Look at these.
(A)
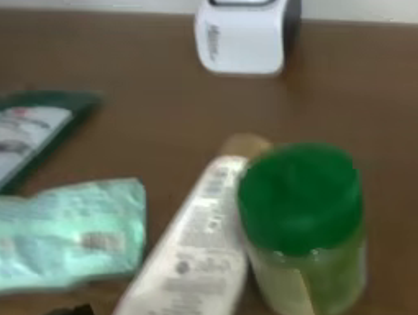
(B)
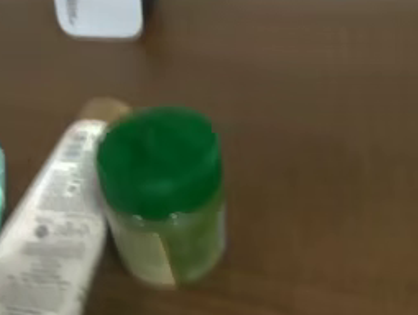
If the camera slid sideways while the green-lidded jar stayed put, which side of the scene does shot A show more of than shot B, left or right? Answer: left
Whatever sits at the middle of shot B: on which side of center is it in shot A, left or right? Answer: right
